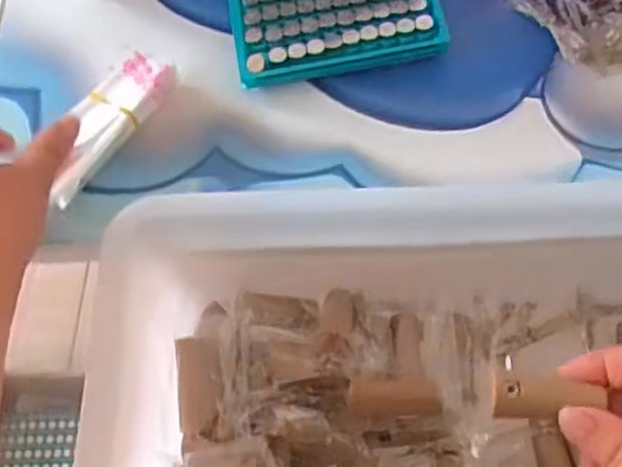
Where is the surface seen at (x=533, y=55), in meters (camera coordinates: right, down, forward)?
(0.139, -0.111, 0.461)

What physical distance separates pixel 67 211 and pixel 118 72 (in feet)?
0.307

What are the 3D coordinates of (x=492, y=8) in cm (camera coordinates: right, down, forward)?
(11.8, -14.7, 48.0)

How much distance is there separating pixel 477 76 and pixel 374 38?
0.071 m

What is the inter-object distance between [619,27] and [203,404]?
1.099ft

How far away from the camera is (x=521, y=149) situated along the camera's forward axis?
44.4 centimetres

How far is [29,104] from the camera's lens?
478 millimetres

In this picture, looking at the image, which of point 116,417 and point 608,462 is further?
point 116,417

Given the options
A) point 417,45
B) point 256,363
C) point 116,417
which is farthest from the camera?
point 417,45

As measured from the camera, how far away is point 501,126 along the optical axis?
448mm

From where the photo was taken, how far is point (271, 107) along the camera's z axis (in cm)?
46.6

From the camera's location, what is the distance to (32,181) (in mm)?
376

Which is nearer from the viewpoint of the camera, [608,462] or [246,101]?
[608,462]

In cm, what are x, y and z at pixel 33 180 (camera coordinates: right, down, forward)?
(-14.2, -2.7, 37.7)

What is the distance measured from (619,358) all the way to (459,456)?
0.136 meters

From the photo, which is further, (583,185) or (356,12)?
(356,12)

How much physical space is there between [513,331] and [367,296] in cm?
9.2

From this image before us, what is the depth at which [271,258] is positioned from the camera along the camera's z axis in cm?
45.7

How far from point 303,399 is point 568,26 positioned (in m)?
0.283

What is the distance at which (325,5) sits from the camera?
47.3cm

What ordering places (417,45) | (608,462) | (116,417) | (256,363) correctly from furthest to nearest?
1. (417,45)
2. (256,363)
3. (116,417)
4. (608,462)

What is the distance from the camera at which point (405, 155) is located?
1.497ft

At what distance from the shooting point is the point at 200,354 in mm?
407
